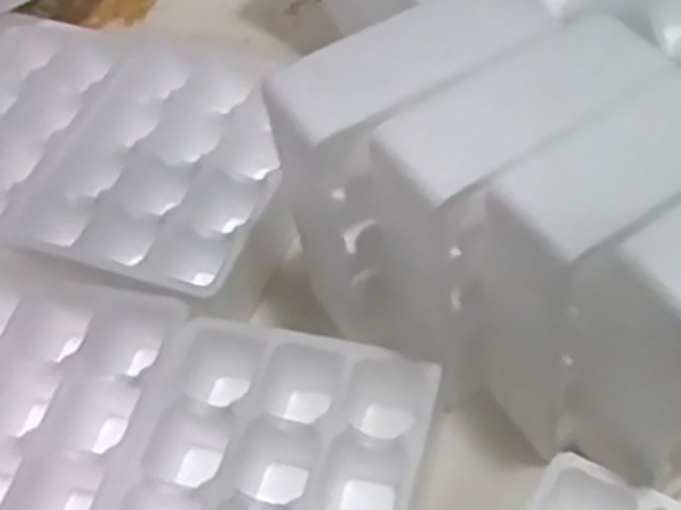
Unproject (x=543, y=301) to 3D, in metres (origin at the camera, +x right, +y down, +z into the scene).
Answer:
(0.116, 0.027, 0.553)

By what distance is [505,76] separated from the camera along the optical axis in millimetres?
582

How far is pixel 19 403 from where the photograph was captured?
27.02 inches

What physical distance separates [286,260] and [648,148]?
34.4 cm

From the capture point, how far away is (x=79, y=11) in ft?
3.396

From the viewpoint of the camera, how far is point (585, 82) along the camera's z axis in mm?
570

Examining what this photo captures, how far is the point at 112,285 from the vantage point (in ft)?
2.394

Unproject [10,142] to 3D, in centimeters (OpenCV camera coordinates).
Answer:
(-26.5, -9.2, 82.4)

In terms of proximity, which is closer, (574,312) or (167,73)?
(574,312)

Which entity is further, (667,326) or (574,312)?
(574,312)

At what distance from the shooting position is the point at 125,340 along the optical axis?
0.716 m

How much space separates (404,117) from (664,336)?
0.195 meters

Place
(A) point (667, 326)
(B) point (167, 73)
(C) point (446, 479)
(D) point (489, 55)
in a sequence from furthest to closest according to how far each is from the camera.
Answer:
(B) point (167, 73)
(C) point (446, 479)
(D) point (489, 55)
(A) point (667, 326)

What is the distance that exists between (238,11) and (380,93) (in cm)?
47.6

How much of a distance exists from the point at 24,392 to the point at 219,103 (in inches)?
11.15

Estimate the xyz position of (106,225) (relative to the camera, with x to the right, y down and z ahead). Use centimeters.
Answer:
(-17.4, -2.2, 75.9)

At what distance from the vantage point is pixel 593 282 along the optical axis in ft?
1.622

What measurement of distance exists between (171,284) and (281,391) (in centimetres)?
11.1

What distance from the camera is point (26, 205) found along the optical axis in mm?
786

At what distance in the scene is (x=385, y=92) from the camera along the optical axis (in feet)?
1.901

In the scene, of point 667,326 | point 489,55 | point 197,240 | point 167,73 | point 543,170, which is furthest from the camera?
point 167,73

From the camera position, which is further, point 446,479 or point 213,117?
point 213,117

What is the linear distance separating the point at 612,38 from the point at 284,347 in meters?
0.300
